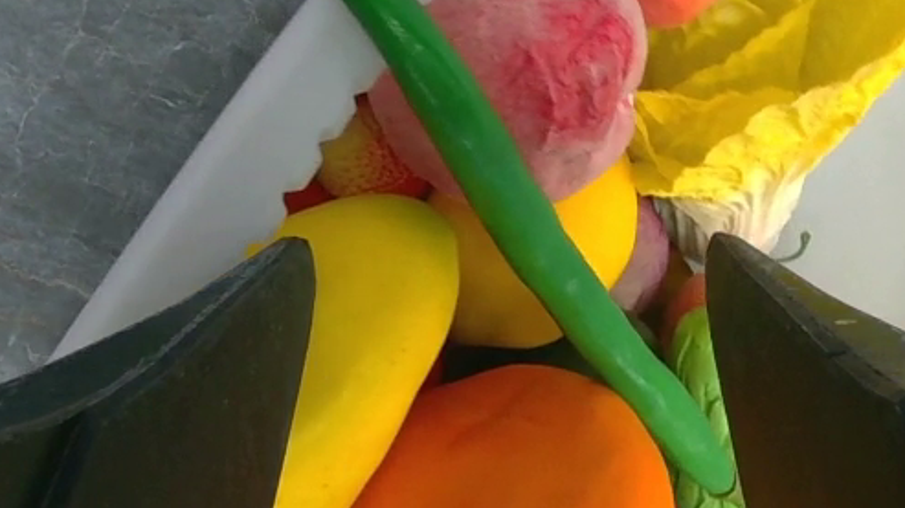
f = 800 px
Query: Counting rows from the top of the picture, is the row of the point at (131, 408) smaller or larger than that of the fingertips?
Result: larger
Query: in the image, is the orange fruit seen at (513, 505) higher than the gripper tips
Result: no
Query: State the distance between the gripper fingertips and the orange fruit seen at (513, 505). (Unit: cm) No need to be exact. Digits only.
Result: 7
